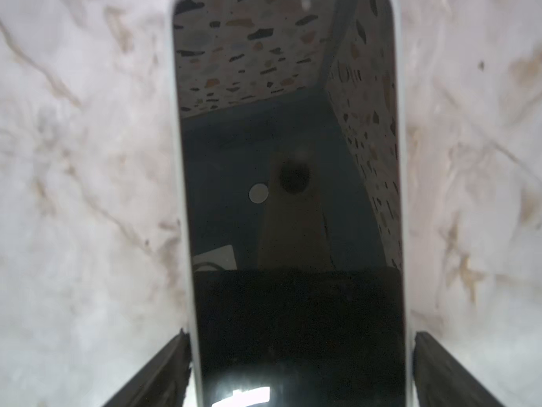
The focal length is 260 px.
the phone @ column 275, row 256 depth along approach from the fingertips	9 mm.
